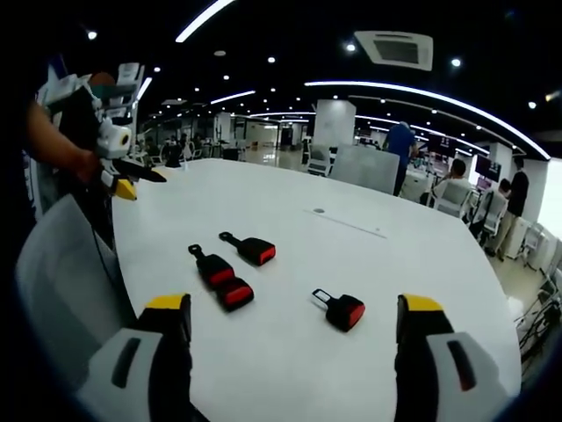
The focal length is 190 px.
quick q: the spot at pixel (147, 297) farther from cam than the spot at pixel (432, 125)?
no
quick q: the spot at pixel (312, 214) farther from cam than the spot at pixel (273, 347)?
yes
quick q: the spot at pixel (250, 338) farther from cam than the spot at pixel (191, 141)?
no
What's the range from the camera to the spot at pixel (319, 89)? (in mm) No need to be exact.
around 4455 mm
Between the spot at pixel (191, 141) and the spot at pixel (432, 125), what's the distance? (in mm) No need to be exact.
around 7862 mm
